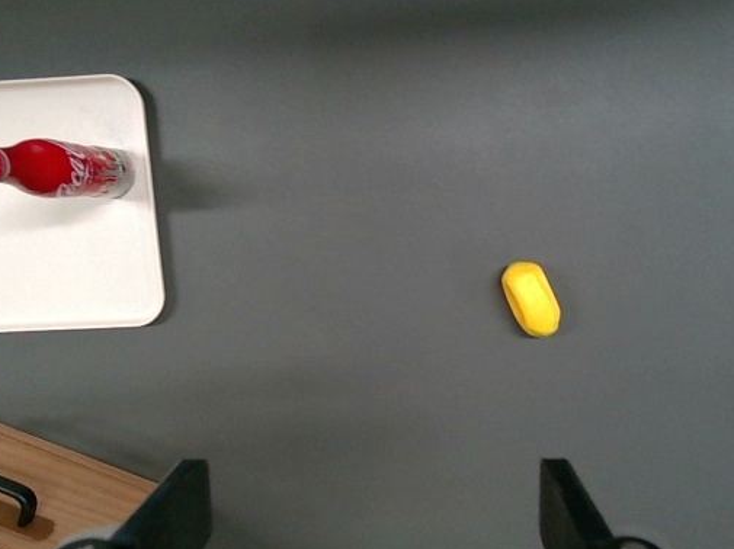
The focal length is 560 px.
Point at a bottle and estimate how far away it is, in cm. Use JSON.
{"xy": [42, 167], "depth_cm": 46.8}
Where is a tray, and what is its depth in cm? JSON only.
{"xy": [23, 262], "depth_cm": 61.3}
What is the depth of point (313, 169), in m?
0.59
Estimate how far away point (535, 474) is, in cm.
63.6
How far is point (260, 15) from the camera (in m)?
0.57
